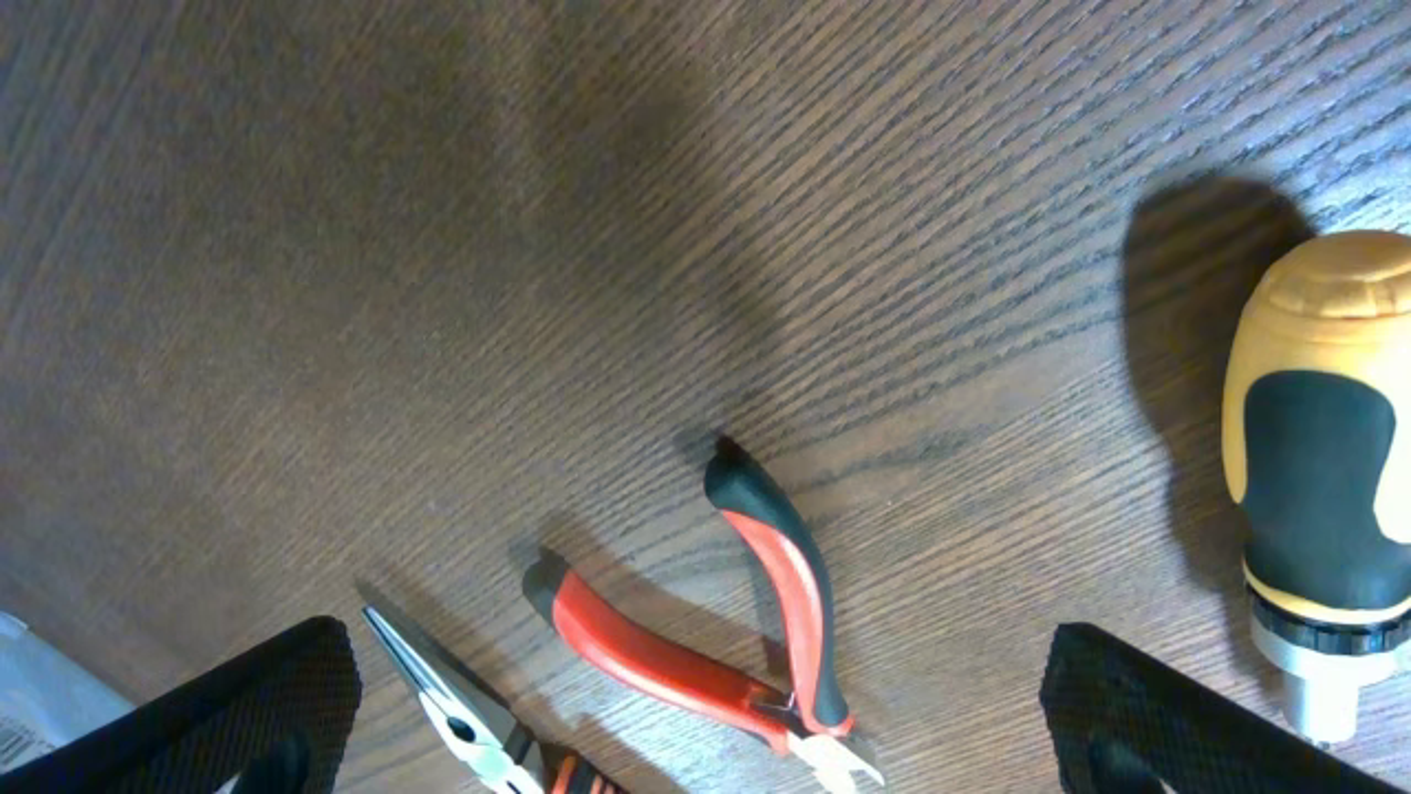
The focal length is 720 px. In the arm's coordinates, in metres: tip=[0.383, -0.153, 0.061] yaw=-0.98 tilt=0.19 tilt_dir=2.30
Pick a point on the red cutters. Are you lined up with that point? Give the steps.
Red cutters: at (785, 585)
Spot straight below the gripper: (761, 417)
Offset right in the image ≈ 0.009 m
Offset up in the image ≈ -0.035 m
Image right, in the arm's axes = (cos(yaw), sin(yaw)) = (cos(-0.98), sin(-0.98)) = (0.557, -0.830)
Image up, in the arm's axes = (-sin(yaw), cos(yaw)) = (0.830, 0.557)
Move = offset right × image right + offset up × image up = 0.009 × (0.557, -0.830) + (-0.035) × (0.830, 0.557) = (-0.024, -0.027) m
New position = tip + move = (0.383, -0.153) + (-0.024, -0.027) = (0.359, -0.180) m
Length of the move = √((-0.024)² + (-0.027)²) = 0.036 m
Lined up (within 0.02 m)? 0.036 ≥ 0.02, so no
